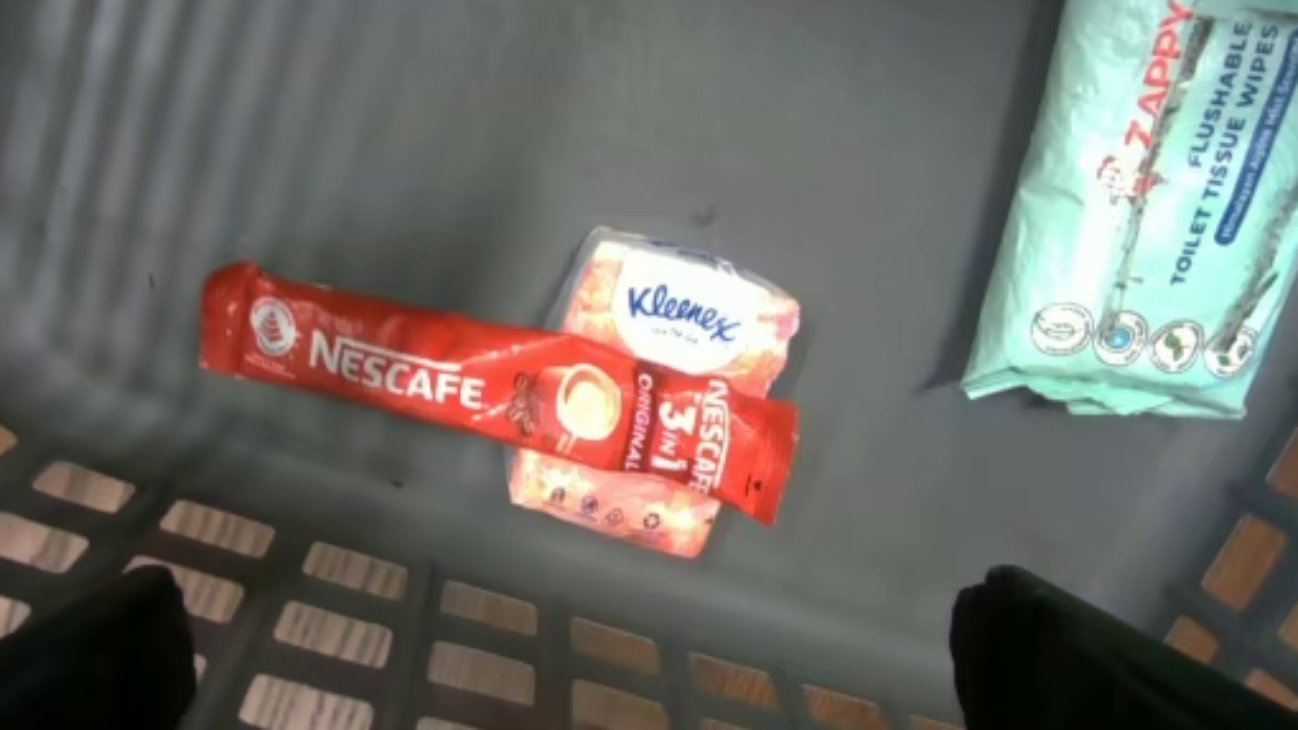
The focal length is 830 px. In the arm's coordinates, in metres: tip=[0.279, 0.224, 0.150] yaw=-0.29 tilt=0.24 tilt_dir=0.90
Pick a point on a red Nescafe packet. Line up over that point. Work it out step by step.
Red Nescafe packet: at (540, 390)
Spot straight below the gripper: (541, 356)
Gap right in the picture ≈ -0.001 m
Gap up in the picture ≈ -0.009 m
Picture right, in the arm's axes = (cos(yaw), sin(yaw)) = (cos(-0.29), sin(-0.29)) = (0.958, -0.286)
Picture up, in the arm's axes = (-sin(yaw), cos(yaw)) = (0.286, 0.958)
Move = gap right × picture right + gap up × picture up = -0.001 × (0.958, -0.286) + (-0.009) × (0.286, 0.958) = (-0.004, -0.008) m
New position = tip + move = (0.279, 0.224) + (-0.004, -0.008) = (0.275, 0.216) m
Length of the move = √((-0.004)² + (-0.008)²) = 0.009 m
Lined up already (within 0.02 m)? 0.009 < 0.02, so yes
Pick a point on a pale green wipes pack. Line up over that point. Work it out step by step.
Pale green wipes pack: at (1225, 34)
Spot straight below the gripper: (541, 356)
Gap right in the picture ≈ 0.156 m
Gap up in the picture ≈ 0.076 m
Picture right, in the arm's axes = (cos(yaw), sin(yaw)) = (cos(-0.29), sin(-0.29)) = (0.958, -0.286)
Picture up, in the arm's axes = (-sin(yaw), cos(yaw)) = (0.286, 0.958)
Move = gap right × picture right + gap up × picture up = 0.156 × (0.958, -0.286) + 0.076 × (0.286, 0.958) = (0.171, 0.028) m
New position = tip + move = (0.279, 0.224) + (0.171, 0.028) = (0.450, 0.252) m
Length of the move = √(0.171² + 0.028²) = 0.173 m
Lined up already (within 0.02 m)? 0.173 ≥ 0.02, so no
